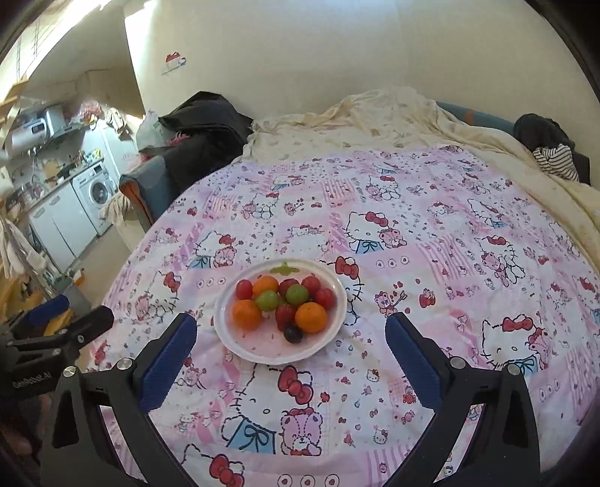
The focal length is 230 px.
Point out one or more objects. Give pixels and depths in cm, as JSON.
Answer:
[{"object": "plate", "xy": [337, 318], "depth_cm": 30.2}]

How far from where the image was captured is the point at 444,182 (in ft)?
1.755

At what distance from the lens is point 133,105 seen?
2207mm

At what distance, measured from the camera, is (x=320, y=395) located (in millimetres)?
230

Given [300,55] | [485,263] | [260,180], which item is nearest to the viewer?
[485,263]

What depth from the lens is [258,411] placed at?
21.2 cm

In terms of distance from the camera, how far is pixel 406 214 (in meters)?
0.454

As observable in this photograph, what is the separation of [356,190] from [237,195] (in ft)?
1.116

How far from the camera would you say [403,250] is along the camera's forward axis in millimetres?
371

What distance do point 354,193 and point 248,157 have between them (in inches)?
22.63

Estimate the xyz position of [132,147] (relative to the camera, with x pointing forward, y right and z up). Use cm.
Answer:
(247.3, -223.4, 143.4)

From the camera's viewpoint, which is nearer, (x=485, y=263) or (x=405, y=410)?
(x=405, y=410)

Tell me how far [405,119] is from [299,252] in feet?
4.009

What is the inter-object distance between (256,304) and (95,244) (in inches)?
108.13

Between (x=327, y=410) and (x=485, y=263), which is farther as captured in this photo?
(x=485, y=263)

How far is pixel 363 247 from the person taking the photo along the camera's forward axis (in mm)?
404

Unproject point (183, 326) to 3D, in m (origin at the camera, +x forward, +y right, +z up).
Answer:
(0.100, -0.052, -0.038)

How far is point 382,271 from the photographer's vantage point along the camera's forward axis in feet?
1.152
